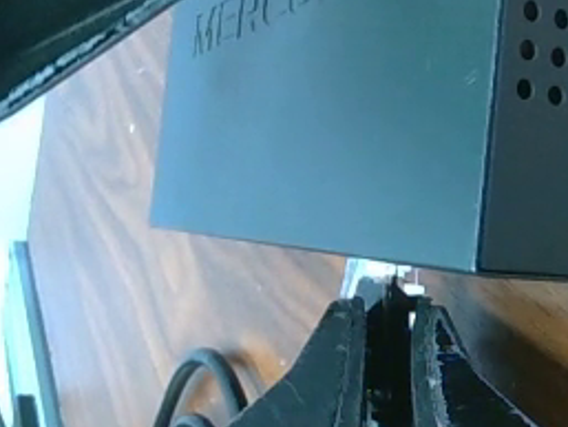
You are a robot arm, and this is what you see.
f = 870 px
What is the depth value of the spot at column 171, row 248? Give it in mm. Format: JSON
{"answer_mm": 333}
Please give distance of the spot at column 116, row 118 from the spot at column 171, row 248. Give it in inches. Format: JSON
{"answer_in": 5.1}
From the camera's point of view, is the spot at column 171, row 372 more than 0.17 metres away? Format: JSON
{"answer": true}
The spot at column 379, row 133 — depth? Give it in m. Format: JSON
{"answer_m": 0.128}
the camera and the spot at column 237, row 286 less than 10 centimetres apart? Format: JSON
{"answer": false}
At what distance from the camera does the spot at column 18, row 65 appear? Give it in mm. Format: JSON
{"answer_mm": 175}
